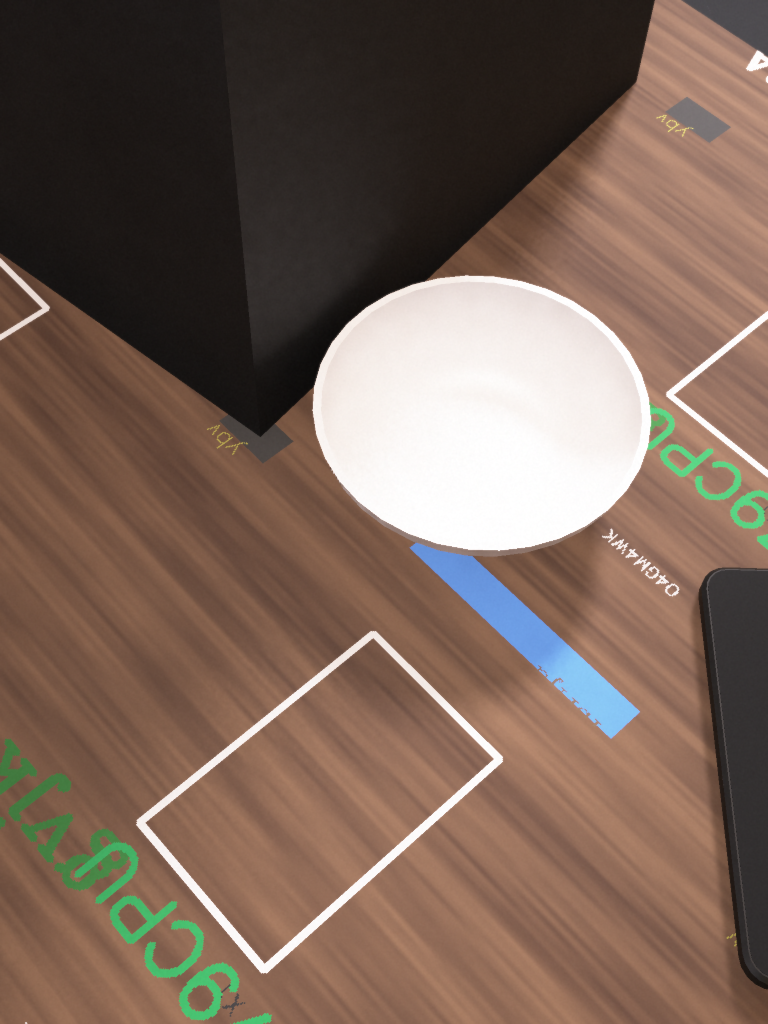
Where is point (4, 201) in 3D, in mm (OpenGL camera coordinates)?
(-147, 120, -533)

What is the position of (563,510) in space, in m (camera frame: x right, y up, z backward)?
(0.065, 0.001, -0.500)

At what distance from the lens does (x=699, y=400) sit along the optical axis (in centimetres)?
54.0

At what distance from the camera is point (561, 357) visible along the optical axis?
53.1 centimetres

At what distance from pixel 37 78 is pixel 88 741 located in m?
0.219

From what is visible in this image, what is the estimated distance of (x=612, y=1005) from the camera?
419mm

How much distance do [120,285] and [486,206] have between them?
160 millimetres

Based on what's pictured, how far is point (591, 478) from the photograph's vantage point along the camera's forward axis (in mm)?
506

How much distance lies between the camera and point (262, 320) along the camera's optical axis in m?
0.475

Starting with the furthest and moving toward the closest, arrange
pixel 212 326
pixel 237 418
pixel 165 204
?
pixel 237 418, pixel 212 326, pixel 165 204

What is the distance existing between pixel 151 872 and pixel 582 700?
15.4 centimetres

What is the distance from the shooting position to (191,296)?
48.3 cm

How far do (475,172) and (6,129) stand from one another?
18.0 centimetres

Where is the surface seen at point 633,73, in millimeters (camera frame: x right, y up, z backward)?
(114, 200, -626)

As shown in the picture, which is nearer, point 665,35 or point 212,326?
point 212,326

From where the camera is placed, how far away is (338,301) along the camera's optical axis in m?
0.514

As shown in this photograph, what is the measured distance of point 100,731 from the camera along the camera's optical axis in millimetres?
462

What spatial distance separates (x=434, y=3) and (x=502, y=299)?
122 millimetres

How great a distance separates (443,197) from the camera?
537 mm

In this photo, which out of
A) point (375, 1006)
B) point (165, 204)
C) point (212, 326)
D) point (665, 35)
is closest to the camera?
point (375, 1006)

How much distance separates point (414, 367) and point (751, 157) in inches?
7.78

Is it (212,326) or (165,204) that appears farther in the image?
(212,326)

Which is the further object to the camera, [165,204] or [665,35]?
[665,35]
